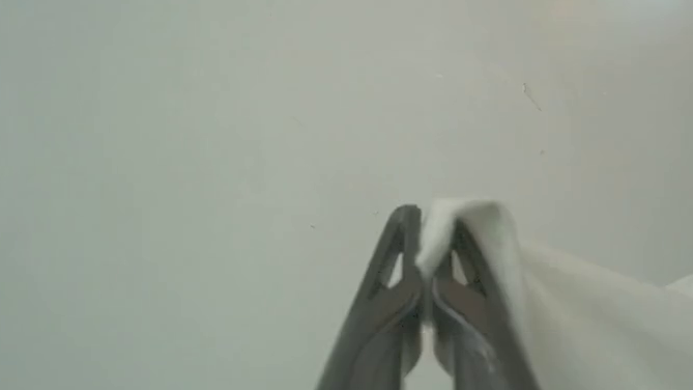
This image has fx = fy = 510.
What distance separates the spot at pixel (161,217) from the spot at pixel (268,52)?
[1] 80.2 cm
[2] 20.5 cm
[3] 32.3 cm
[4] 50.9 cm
2

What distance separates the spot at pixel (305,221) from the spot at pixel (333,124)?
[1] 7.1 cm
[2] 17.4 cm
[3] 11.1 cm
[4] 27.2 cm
3

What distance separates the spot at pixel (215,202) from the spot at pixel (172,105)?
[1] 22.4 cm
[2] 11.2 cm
2

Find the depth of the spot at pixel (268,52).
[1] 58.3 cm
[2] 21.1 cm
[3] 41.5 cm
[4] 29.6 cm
1

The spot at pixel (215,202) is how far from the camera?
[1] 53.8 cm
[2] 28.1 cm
1

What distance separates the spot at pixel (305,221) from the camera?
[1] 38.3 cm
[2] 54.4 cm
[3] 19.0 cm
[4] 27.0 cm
2

